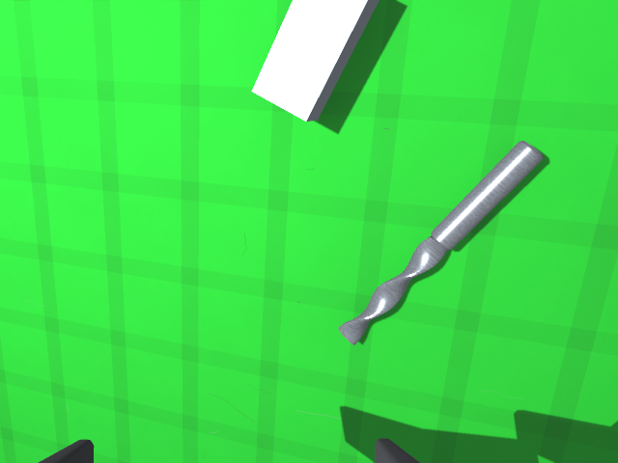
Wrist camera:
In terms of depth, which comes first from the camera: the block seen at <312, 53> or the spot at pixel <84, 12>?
the block seen at <312, 53>
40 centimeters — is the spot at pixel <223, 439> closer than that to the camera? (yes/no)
yes
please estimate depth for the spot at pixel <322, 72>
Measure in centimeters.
around 17.7 centimeters
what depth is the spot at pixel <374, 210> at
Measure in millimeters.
around 210 millimeters
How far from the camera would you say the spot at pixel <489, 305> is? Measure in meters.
around 0.210 meters
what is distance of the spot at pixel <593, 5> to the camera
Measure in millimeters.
around 174 millimeters
